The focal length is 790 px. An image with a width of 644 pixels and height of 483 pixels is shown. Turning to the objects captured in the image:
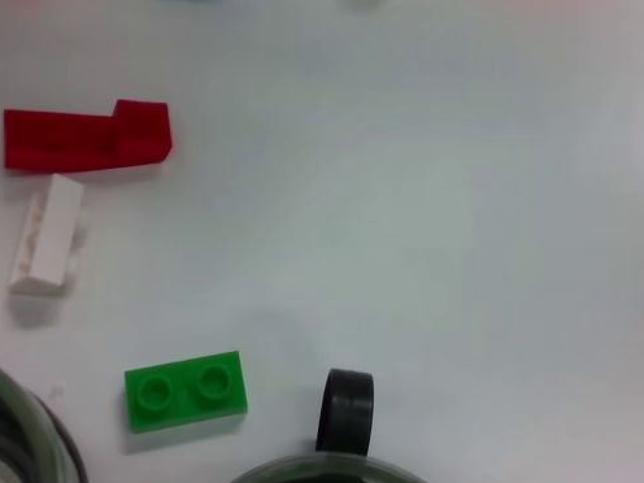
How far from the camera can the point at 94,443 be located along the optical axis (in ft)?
0.698

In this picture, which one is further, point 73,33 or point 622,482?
point 73,33

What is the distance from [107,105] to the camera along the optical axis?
0.252 m

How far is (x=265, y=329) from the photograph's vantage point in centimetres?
22.9

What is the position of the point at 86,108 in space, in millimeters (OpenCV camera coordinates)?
(-75, -43, 250)

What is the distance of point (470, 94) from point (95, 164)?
0.124m

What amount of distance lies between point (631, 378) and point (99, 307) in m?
0.155

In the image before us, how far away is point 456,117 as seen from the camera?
26.2 cm

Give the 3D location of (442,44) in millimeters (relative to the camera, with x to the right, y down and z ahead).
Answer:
(41, -68, 273)

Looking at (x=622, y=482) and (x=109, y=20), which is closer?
(x=622, y=482)

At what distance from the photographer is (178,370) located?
0.698 ft

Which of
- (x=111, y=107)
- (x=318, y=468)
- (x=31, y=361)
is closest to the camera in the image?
(x=318, y=468)

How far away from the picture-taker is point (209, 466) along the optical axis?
0.700 feet

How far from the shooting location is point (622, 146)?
0.264 m

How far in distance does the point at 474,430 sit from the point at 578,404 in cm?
3.1

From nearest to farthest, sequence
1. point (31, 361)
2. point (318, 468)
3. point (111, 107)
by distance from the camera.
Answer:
point (318, 468)
point (31, 361)
point (111, 107)

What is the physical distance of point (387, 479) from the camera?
0.185 m

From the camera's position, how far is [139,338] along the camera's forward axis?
0.224 m

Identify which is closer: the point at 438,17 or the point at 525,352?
the point at 525,352

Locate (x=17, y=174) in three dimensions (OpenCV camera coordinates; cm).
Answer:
(-9.3, -2.1, 23.9)

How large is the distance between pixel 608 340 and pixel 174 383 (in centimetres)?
12.6

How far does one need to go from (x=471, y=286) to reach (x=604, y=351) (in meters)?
0.042

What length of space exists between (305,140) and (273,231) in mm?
34
